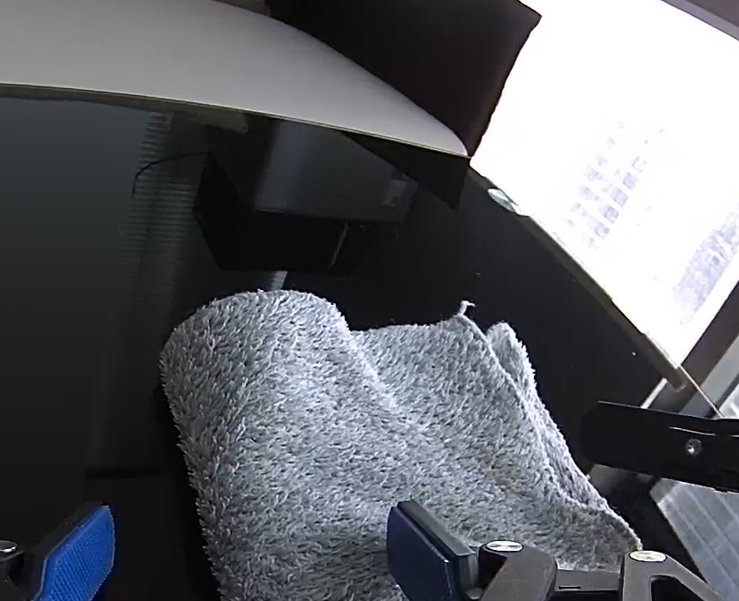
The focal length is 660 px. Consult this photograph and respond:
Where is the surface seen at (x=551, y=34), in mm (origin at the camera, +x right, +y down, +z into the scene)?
(458, -638, 1462)

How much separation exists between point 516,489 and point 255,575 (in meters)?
0.10

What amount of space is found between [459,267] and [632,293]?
1.06 m

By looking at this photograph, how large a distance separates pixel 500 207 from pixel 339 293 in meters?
0.24

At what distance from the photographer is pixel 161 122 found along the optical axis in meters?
0.40

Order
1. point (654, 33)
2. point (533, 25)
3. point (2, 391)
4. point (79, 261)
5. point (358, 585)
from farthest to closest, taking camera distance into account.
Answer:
point (654, 33)
point (533, 25)
point (79, 261)
point (2, 391)
point (358, 585)

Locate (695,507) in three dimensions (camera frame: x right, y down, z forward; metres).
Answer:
(0.165, 0.096, 0.286)

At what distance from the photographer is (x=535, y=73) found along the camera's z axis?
4.980 ft

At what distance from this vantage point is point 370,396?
0.22 meters

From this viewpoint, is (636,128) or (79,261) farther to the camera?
(636,128)

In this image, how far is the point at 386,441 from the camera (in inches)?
8.14

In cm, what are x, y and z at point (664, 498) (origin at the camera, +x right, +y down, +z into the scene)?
(14.5, 8.9, 28.3)

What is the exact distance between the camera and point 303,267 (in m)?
0.32

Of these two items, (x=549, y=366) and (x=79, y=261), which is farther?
(x=549, y=366)

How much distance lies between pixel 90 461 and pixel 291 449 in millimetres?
62

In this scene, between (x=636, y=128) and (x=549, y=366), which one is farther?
(x=636, y=128)

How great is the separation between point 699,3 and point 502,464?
1261 mm

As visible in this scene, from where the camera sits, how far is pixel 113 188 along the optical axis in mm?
312

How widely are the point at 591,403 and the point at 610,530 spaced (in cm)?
14.2

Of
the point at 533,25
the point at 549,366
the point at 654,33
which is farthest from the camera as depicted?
the point at 654,33

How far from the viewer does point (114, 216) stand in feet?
0.96

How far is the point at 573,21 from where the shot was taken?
1.40 meters

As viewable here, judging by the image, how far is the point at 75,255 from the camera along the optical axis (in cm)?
25.7
